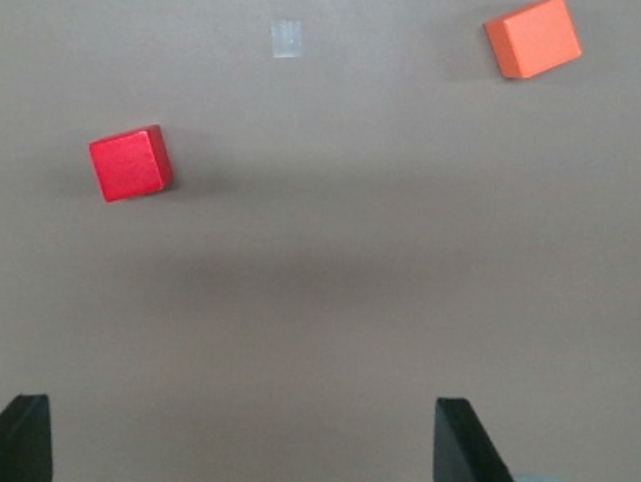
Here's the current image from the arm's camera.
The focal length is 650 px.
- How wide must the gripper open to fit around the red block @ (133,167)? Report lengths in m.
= 0.057
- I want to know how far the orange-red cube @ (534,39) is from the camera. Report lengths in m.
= 0.504
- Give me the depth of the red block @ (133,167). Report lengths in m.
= 0.518
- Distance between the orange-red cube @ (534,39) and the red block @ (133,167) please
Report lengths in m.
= 0.329
